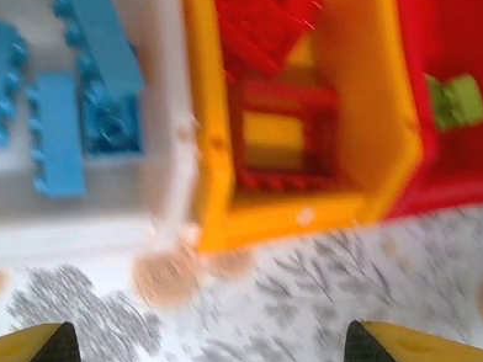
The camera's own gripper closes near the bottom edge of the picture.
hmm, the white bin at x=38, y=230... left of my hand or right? left
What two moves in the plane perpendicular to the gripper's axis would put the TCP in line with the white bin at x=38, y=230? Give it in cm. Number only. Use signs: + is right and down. [-8.0, 5.3]
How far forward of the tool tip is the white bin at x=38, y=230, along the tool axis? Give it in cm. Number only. 12.2
